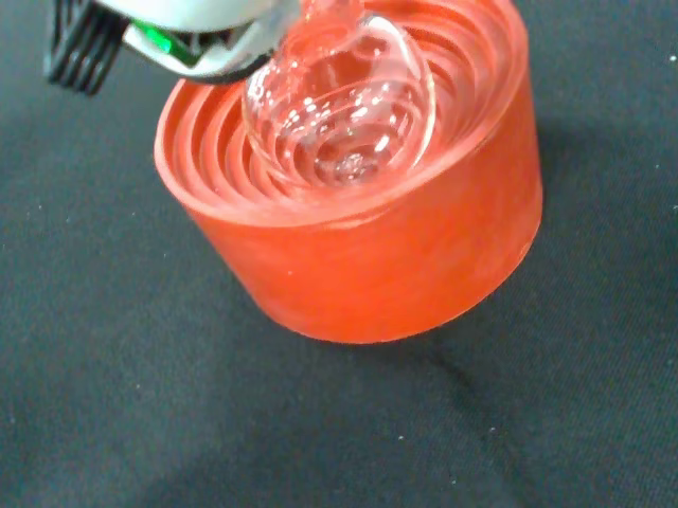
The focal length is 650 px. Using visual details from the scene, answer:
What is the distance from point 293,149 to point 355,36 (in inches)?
1.22

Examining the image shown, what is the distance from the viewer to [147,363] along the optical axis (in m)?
0.188

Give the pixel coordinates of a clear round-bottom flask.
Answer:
(349, 118)

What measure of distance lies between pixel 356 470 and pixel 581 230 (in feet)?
0.276

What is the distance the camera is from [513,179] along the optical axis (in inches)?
5.87

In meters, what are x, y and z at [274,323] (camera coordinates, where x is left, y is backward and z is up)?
(0.019, -0.182, -0.019)

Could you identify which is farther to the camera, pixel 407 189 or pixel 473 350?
pixel 473 350

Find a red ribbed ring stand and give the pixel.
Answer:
(381,254)

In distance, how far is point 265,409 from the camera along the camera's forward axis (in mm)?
166

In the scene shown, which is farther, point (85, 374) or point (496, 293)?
point (85, 374)

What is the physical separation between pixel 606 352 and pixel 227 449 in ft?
0.307

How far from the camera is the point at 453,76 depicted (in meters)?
0.165

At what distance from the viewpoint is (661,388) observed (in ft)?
0.455

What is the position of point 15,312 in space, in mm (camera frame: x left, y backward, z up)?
(110, -220, -20)

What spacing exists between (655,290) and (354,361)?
0.243 ft

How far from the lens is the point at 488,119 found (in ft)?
0.442

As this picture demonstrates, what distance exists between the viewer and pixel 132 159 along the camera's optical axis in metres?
0.255

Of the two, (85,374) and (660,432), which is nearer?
(660,432)

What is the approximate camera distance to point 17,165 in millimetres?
279
